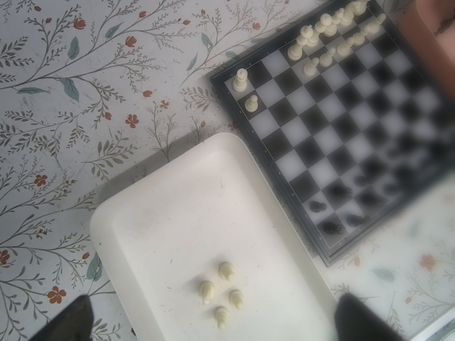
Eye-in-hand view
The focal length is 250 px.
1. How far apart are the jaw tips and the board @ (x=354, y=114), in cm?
29.5 centimeters
